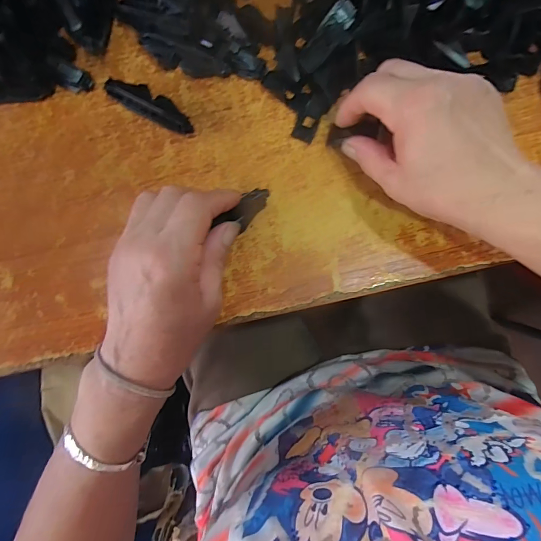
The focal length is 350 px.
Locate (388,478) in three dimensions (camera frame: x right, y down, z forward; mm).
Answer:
(64, 114, 194)

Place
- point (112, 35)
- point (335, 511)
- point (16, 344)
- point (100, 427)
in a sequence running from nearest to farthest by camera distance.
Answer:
point (335, 511)
point (100, 427)
point (16, 344)
point (112, 35)

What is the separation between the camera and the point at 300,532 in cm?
19.3

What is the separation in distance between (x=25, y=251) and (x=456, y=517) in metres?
0.338

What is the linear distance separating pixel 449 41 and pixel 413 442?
0.301 meters

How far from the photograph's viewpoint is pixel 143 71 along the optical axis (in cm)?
30.9

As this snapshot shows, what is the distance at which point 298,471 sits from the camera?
0.241m

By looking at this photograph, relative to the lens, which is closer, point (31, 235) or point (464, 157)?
point (464, 157)

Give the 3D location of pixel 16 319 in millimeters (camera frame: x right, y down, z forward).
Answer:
(-199, 39, 277)

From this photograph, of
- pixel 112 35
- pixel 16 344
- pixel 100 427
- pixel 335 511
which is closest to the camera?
pixel 335 511

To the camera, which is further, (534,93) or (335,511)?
(534,93)

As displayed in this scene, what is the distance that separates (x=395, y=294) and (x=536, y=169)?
27.6 cm

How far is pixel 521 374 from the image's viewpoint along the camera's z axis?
0.392m

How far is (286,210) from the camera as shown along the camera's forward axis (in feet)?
0.935

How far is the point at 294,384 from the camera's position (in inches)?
15.44

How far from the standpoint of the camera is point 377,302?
47.1 centimetres

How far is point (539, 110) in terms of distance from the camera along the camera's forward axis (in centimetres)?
28.7

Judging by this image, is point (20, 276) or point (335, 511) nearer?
point (335, 511)

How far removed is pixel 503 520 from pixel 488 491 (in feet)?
0.045

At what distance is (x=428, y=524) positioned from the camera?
0.552ft

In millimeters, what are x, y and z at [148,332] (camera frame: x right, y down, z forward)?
(-72, 36, 208)

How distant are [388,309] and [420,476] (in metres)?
0.294

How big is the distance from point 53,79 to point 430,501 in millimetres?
404
